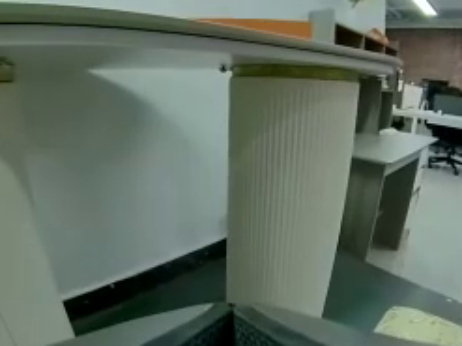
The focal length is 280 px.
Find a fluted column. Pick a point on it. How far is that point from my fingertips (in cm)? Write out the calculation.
Where the fingertips would meet: at (246, 296), depth ≈ 11.0 cm
Fluted column: at (290, 186), depth ≈ 54.9 cm
Ahead = object depth − fingertip depth = 54.9 − 11.0 = 43.9 cm
Right of the fingertips ≈ 11.6 cm
Down from the fingertips ≈ -1.2 cm
Distance = √(ahead² + right² + down²) = √(43.9² + 11.6² + (-1.2)²) = 45.4 cm
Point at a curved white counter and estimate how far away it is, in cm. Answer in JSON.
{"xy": [8, 34], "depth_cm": 16.8}
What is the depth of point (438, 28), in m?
4.00
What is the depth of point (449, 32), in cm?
387.4
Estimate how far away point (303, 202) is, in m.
0.56
